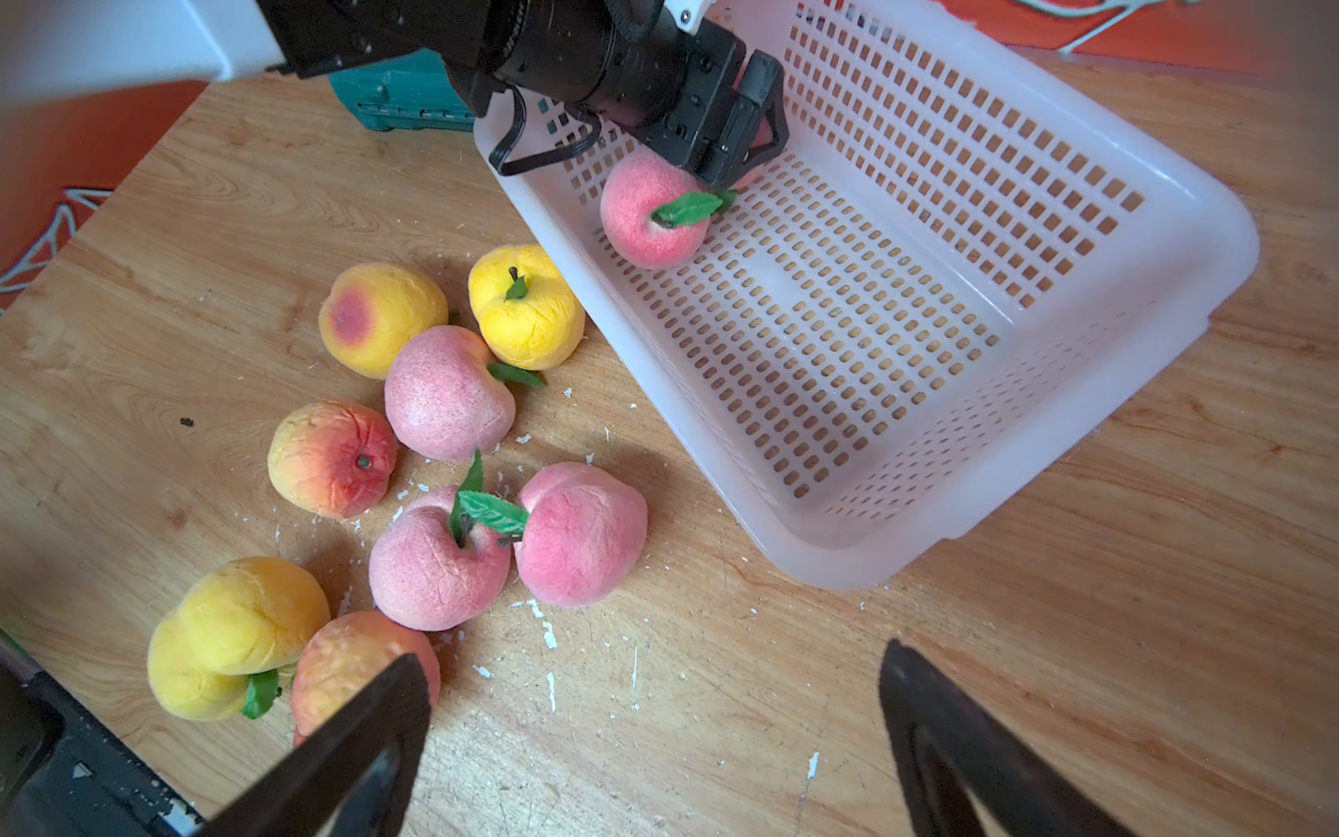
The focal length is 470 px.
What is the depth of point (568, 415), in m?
0.34
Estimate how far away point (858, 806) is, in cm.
23.9
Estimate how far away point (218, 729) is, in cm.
29.9
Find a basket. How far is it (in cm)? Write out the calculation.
Location: (1197, 240)
Edge pixels: (656, 406), (1077, 91)
Size in the image = √((1077 - 656)² + (406 - 91)²) = 526 px
Actual size ≈ 26.8 cm
Depth = focal length × actual size / size in the image = 470 × 26.8 / 526 = 23.9 cm
